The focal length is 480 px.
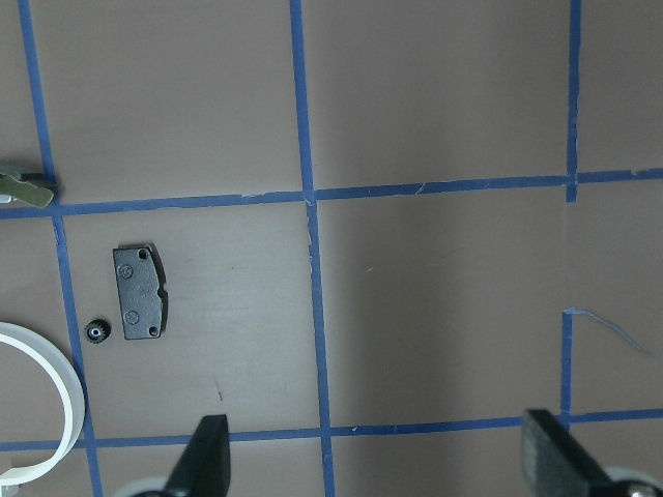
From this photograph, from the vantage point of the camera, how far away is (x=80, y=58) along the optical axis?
428mm

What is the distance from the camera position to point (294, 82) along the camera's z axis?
430 mm

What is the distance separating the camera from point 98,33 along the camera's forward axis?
1.392 feet

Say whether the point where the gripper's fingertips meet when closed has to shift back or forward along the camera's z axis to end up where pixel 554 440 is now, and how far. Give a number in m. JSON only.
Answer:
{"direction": "back", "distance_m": 0.036}

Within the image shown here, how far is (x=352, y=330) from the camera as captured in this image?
46.8 cm

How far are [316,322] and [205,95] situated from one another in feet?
0.768

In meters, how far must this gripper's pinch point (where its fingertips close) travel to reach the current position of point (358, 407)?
0.337

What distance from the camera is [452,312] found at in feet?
1.523

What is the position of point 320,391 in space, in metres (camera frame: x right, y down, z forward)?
(-0.014, 0.141, 0.479)

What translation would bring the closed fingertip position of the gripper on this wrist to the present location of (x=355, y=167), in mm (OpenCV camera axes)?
(7, -134, 282)

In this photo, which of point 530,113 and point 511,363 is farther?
point 511,363

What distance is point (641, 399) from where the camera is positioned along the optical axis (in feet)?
1.566

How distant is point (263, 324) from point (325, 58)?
25.4 cm

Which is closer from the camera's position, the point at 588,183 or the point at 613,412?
the point at 588,183

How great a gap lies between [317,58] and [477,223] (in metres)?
0.209

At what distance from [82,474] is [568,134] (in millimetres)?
585

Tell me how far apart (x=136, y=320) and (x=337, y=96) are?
0.282 m

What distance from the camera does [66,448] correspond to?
0.468 metres

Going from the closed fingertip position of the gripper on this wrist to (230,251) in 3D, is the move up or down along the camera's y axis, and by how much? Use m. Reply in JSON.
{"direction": "up", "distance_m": 0.057}

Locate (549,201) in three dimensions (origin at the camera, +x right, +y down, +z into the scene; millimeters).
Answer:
(200, -46, 446)

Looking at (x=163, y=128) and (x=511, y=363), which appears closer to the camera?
(x=163, y=128)

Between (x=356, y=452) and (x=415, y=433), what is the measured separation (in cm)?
6.3

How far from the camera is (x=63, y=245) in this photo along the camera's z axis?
1.498ft

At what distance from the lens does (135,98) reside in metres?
0.434

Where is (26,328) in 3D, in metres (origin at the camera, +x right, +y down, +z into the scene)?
(-0.302, 0.077, 0.470)
